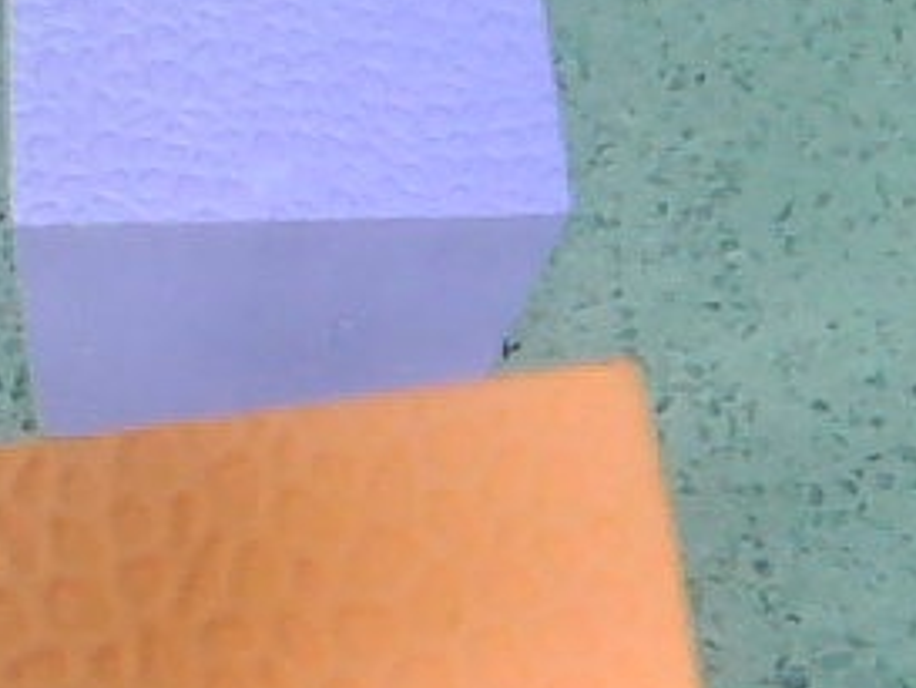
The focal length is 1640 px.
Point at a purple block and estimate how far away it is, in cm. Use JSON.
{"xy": [286, 142], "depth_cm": 17.6}
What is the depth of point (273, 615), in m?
0.098
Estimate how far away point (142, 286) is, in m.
0.186
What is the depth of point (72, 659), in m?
0.097
